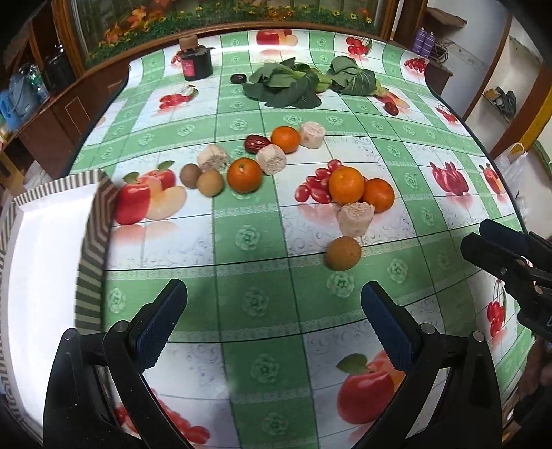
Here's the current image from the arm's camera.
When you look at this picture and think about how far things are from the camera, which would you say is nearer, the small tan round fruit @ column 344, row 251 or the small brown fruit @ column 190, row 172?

small tan round fruit

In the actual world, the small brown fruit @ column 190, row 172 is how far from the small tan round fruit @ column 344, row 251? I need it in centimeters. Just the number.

14.7

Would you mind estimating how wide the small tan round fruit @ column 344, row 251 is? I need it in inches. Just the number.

1.1

